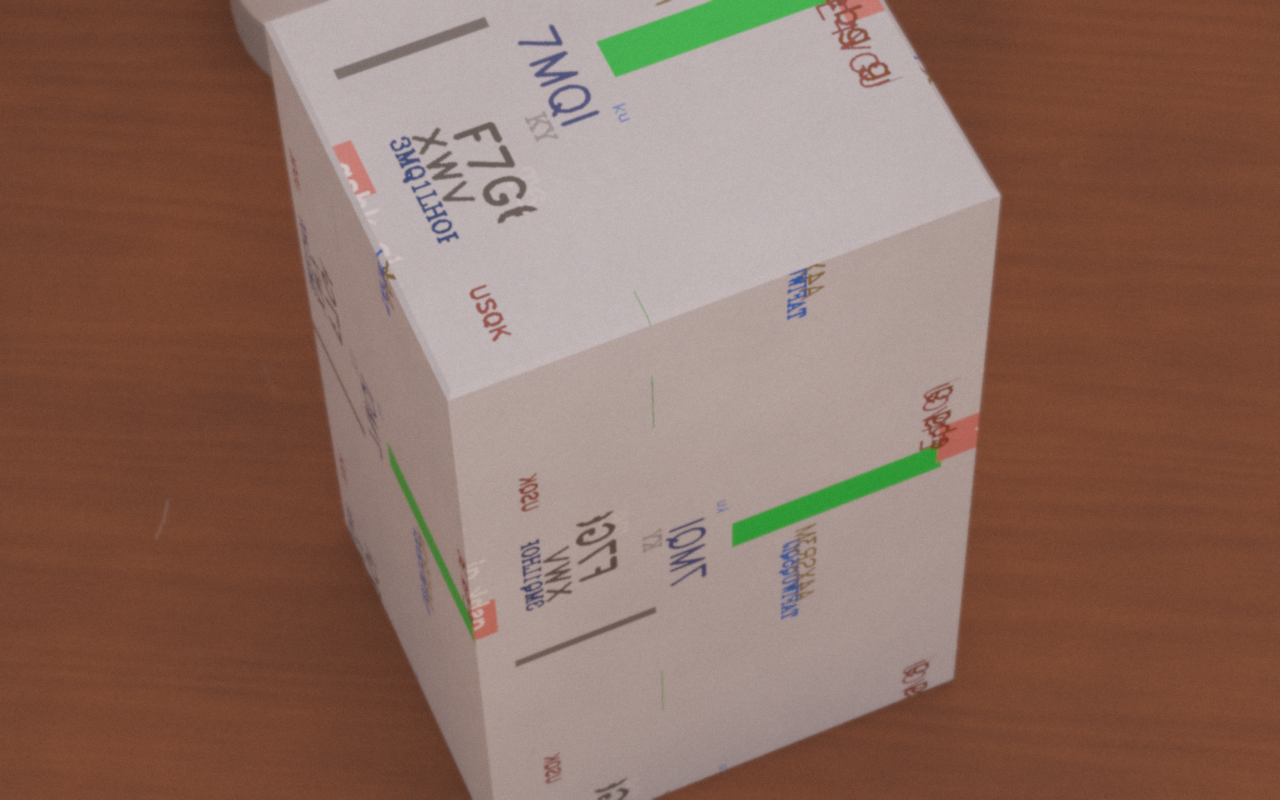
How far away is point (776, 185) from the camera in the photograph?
1.656 feet

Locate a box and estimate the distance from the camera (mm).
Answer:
(642, 366), 501 mm

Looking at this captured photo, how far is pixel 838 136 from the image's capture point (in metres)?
0.509

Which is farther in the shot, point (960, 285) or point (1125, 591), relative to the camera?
point (1125, 591)

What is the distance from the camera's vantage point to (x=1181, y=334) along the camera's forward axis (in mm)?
649

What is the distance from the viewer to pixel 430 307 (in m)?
0.495

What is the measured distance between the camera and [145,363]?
0.650m

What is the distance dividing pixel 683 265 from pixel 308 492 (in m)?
0.153

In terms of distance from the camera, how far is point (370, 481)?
1.919 ft

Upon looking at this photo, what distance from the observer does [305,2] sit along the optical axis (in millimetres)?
655

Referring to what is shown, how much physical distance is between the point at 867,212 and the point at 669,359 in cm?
3.2

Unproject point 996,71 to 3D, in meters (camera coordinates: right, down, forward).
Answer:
(0.062, -0.057, 0.679)

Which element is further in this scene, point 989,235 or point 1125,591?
point 1125,591

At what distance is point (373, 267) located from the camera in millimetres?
507

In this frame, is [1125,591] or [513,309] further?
[1125,591]

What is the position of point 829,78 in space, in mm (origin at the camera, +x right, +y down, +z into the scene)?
(25, -42, 514)

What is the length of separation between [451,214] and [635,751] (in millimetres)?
117

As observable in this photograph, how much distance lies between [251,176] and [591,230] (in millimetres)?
180
